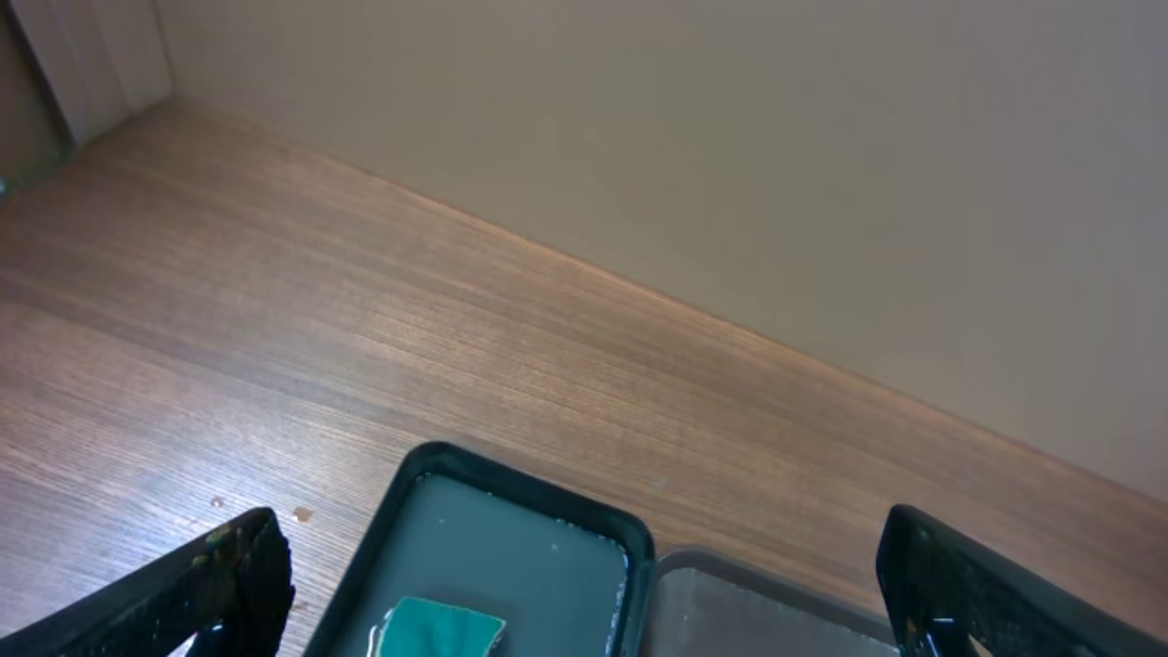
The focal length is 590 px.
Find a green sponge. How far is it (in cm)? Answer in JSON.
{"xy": [431, 628], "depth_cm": 35.3}
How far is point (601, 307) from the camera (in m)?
0.596
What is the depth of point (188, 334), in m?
0.463
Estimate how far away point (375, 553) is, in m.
0.394
